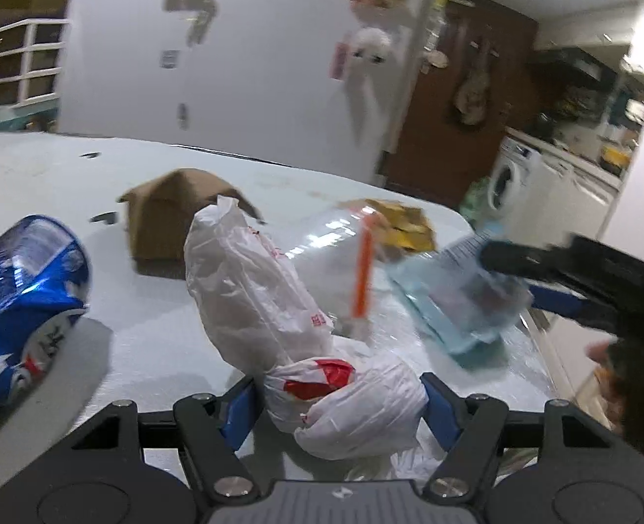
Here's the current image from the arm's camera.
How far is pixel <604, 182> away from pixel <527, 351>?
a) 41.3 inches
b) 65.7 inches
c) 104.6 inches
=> b)
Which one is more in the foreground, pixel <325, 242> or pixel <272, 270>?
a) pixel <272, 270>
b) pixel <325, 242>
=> a)
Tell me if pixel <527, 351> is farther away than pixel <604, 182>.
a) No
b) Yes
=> a)
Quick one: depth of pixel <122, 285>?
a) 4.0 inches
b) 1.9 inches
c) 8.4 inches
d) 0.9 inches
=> c)
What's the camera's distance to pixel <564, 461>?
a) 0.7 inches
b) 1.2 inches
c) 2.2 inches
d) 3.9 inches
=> c)
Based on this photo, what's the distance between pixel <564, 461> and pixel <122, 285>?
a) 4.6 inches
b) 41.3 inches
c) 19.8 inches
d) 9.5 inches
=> d)
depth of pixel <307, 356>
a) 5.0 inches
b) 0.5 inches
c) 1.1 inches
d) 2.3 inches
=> a)
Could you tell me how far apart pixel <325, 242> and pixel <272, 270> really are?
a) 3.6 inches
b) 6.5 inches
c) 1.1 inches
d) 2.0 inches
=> a)
